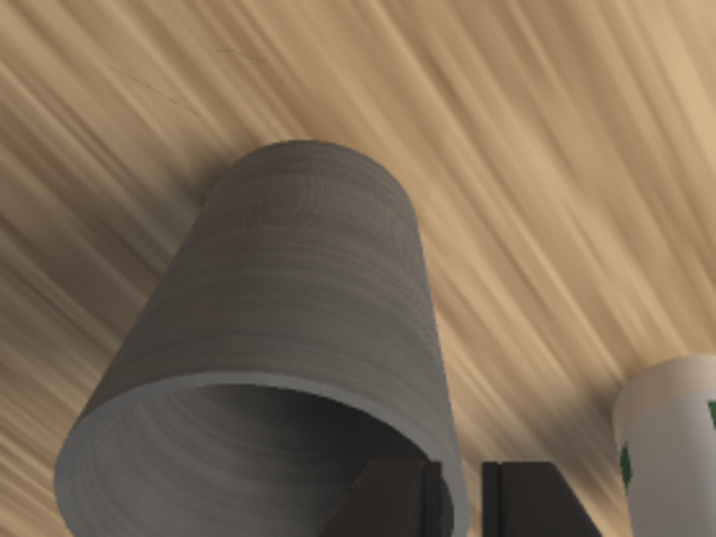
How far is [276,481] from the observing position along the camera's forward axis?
228mm

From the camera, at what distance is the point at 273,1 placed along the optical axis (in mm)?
216

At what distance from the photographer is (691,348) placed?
10.67 inches

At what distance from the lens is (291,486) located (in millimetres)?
227

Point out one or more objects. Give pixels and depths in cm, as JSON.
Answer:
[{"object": "cup", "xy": [255, 457], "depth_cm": 23.1}]

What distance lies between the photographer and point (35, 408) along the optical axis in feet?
1.00

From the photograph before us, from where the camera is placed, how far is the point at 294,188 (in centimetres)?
21.4
